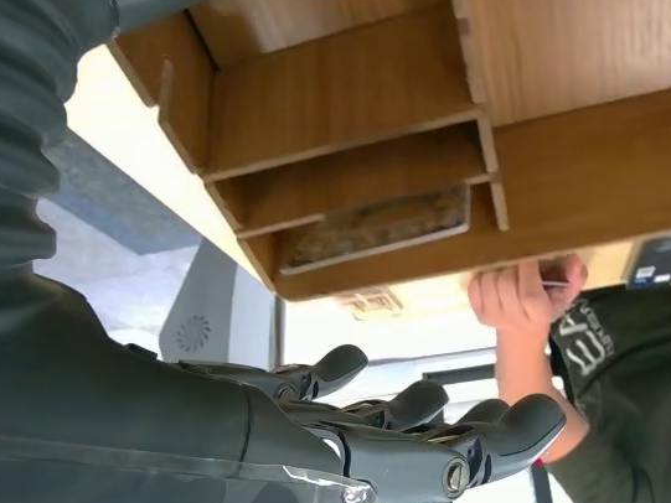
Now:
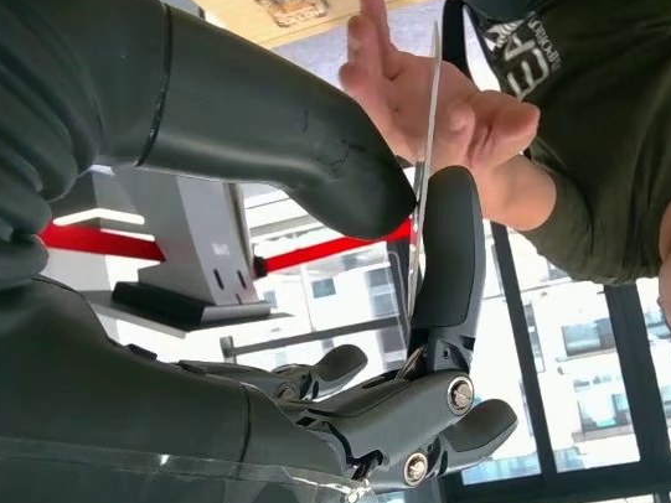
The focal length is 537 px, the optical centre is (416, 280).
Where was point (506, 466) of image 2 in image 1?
out of view
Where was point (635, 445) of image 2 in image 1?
out of view
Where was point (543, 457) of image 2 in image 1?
out of view
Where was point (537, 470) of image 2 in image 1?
out of view
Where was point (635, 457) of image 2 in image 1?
out of view
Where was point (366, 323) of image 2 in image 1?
out of view
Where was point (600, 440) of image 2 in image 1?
out of view
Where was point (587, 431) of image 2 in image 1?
out of view
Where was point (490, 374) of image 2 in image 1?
out of view
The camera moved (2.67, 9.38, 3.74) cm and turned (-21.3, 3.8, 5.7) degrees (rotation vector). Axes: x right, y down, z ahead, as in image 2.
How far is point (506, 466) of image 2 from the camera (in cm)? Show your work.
In image 1: out of view, so can't triangulate
Estimated depth ≈ 313.9 cm
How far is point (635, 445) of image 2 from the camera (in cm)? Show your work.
In image 1: out of view, so can't triangulate
Estimated depth ≈ 299.4 cm
